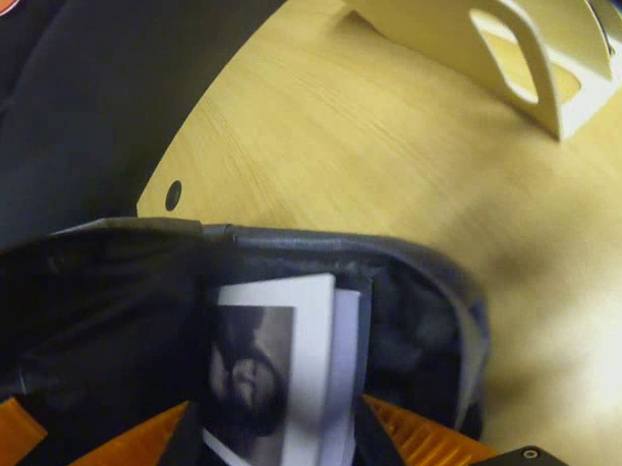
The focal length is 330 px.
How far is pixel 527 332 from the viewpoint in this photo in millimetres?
160

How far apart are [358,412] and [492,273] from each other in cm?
13.0

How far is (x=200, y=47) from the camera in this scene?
44.2 cm

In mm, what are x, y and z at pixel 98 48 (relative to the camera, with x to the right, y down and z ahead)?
(-288, -329, 333)

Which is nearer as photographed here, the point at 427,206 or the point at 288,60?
the point at 427,206

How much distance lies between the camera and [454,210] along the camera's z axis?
214 millimetres

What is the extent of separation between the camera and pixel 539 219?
17.1 centimetres

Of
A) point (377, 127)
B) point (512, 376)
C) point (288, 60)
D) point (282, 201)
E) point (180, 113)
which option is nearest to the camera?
point (512, 376)

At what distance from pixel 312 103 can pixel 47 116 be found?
0.412 meters

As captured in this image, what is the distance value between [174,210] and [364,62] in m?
0.390

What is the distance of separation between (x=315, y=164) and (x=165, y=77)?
0.356 m

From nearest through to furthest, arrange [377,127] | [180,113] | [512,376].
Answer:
[512,376] < [377,127] < [180,113]

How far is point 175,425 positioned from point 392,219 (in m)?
0.211

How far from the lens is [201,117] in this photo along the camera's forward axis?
0.519 metres

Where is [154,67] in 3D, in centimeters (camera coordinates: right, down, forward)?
(-23.5, -31.7, 42.6)

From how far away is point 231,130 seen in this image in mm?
437

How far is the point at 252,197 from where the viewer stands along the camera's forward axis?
0.371 meters

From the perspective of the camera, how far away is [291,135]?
1.141 ft

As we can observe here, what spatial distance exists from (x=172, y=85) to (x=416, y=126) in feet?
1.429

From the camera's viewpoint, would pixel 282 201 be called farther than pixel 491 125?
Yes

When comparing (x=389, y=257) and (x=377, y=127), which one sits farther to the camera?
(x=377, y=127)

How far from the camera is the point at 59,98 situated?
0.356 metres

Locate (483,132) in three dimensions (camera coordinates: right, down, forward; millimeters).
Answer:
(127, -86, 206)
